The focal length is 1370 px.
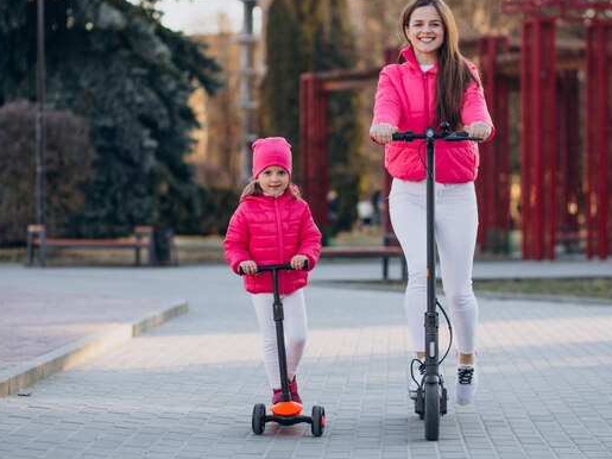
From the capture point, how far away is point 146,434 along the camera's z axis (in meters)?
6.69

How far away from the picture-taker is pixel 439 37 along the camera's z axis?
22.3 ft

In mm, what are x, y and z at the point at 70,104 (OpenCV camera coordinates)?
(-5739, -3058, 33448)

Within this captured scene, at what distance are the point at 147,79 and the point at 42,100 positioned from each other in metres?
6.63

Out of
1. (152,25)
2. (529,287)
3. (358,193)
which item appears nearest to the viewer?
(529,287)

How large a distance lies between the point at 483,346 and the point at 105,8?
22.7 meters

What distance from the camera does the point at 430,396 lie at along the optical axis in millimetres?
6371

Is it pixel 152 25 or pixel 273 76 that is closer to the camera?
pixel 152 25

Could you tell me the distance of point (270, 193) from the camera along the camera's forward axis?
673cm

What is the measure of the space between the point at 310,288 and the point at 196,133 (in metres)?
59.1

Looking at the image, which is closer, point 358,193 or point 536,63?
point 536,63

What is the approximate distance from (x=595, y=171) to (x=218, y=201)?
21711 mm

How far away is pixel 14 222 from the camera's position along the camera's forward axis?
3002 centimetres

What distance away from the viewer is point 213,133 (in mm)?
75034

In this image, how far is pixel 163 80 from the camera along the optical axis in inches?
1362

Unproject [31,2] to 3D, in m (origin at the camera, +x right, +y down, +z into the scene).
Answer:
(-6.75, -5.57, 33.72)

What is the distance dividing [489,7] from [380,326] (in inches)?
1411

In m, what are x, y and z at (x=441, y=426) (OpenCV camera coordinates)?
(0.68, 0.99, 6.93)

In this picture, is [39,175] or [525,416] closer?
[525,416]

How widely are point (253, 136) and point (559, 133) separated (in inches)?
1286

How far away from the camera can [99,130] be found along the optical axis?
110ft

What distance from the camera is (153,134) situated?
35.4 metres

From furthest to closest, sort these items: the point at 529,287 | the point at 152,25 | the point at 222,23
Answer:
1. the point at 222,23
2. the point at 152,25
3. the point at 529,287
